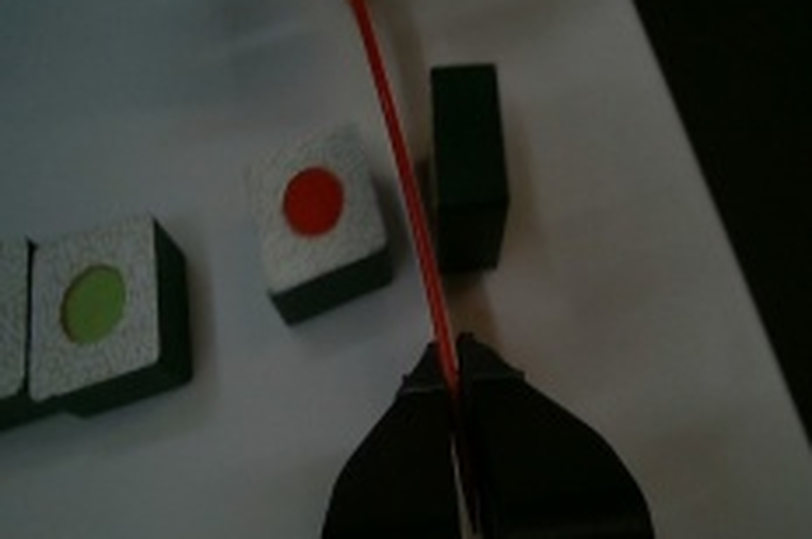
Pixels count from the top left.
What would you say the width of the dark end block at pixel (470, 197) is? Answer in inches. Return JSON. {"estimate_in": 0.8}
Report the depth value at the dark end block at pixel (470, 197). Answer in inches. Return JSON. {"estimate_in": 5.7}
